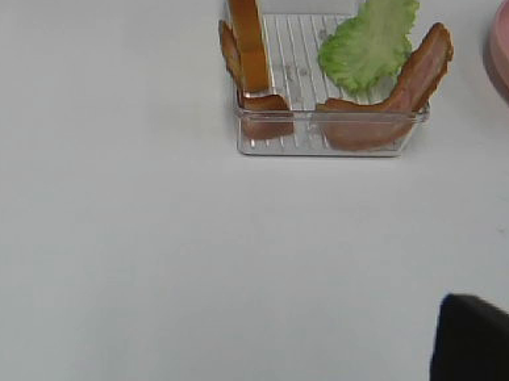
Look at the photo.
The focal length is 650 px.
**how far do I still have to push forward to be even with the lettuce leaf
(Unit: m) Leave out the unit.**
0.419

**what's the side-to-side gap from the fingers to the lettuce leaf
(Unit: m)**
right 0.159

